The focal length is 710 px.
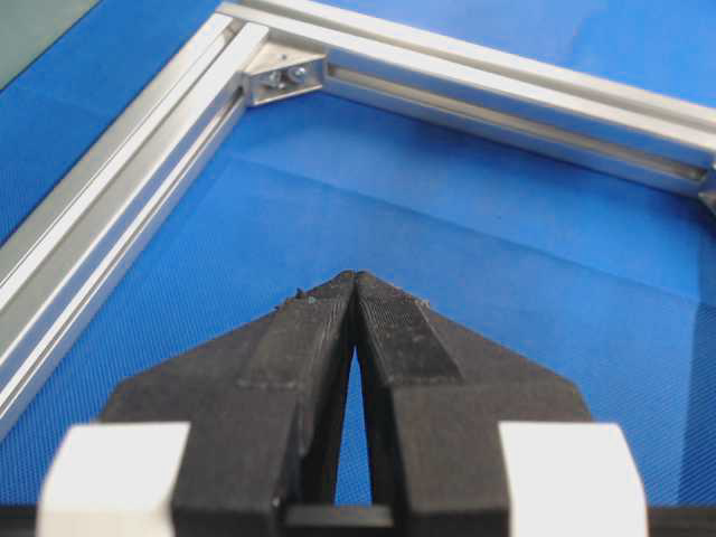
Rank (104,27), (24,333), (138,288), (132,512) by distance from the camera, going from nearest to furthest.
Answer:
(132,512) → (24,333) → (138,288) → (104,27)

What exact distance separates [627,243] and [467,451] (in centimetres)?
26.5

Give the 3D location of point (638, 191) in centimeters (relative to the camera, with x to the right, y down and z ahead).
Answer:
(13.4, -3.3, 32.7)

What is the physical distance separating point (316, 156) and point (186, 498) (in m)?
0.277

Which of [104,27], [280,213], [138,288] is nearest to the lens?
[138,288]

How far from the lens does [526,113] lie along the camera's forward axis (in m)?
0.328

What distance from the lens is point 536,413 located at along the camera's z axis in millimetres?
71

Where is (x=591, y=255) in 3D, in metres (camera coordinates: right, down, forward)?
(0.104, -0.004, 0.301)

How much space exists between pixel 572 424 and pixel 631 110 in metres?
0.289

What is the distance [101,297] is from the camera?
10.56 inches

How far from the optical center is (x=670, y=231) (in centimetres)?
31.2

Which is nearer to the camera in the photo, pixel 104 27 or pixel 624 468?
pixel 624 468

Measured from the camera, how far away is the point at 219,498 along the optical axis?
61 mm

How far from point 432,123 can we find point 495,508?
303 millimetres

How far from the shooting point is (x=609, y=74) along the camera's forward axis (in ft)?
1.258

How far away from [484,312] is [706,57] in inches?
9.24

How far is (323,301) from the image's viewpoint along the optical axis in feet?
0.406

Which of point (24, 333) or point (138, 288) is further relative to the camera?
point (138, 288)

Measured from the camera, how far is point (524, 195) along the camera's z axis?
0.321 m

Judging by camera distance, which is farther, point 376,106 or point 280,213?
point 376,106

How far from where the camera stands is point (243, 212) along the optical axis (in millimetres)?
305

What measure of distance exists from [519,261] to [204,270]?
129 millimetres

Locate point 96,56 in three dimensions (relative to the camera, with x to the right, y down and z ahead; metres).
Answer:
(-0.128, -0.107, 0.367)
